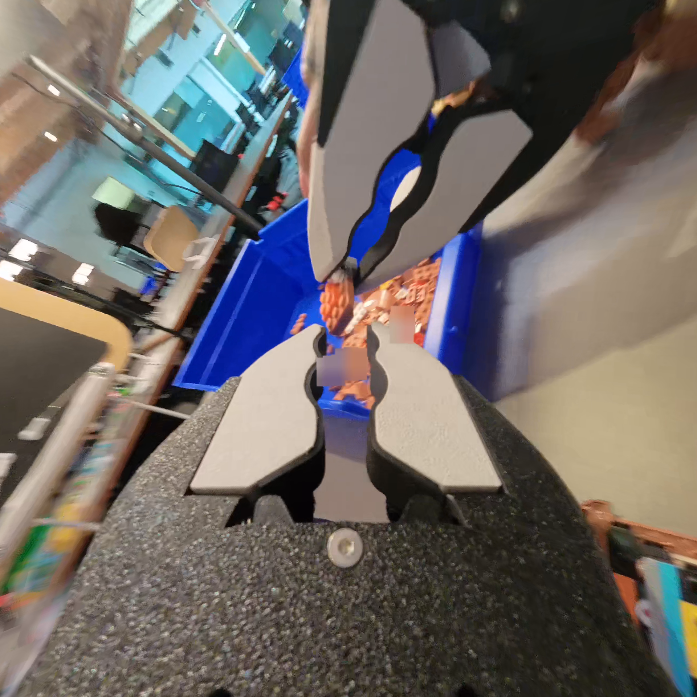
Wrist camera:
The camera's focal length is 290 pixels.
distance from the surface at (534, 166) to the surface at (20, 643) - 1959 mm
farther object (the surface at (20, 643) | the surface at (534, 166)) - The surface at (20, 643)
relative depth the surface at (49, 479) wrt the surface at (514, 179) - 204 mm
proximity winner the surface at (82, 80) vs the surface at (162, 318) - The surface at (162, 318)
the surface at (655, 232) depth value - 169 mm
